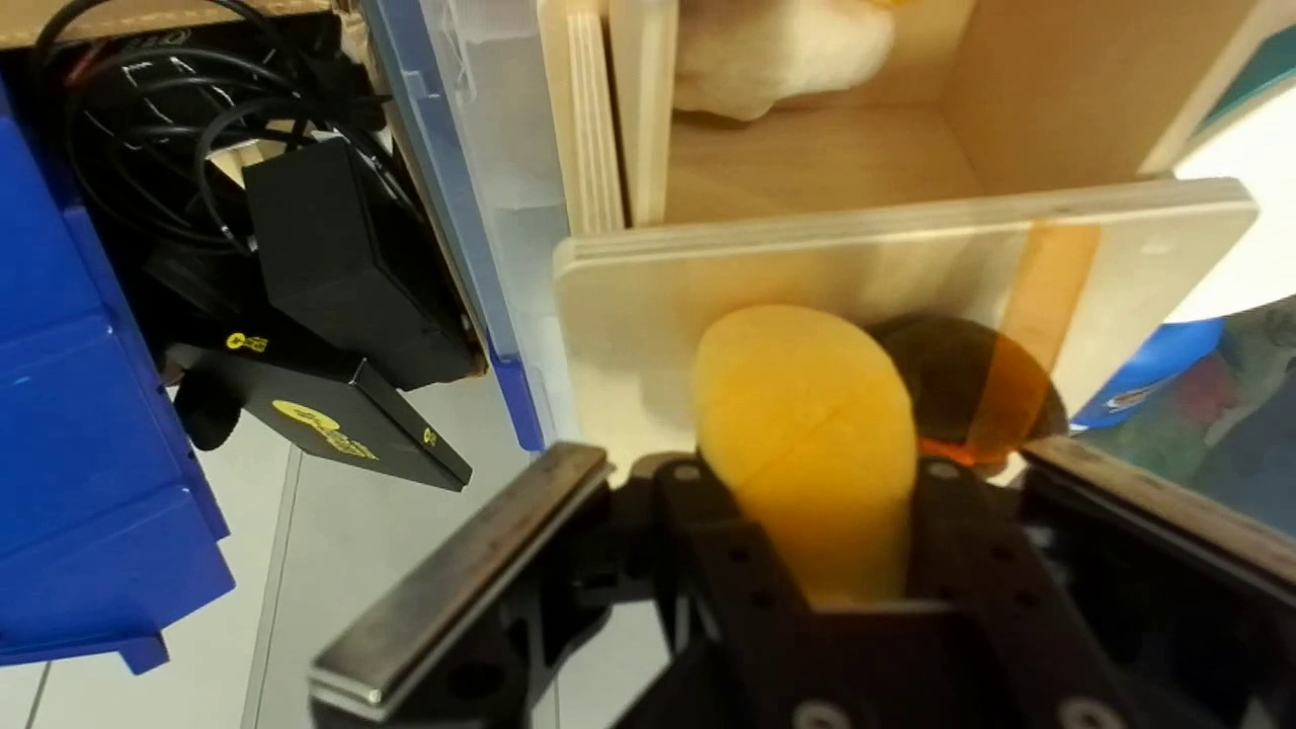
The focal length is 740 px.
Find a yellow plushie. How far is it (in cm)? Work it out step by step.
Location: (807, 438)
Opposite edges: (712, 468), (917, 440)
Apparent size = √((917 - 712)² + (468 - 440)²) = 207 px
Physical size ≈ 3.6 cm
Depth = focal length × physical size / apparent size = 740 × 3.6 / 207 = 12.9 cm
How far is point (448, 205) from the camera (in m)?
0.29
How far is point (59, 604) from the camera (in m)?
0.43
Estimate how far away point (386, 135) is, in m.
0.41
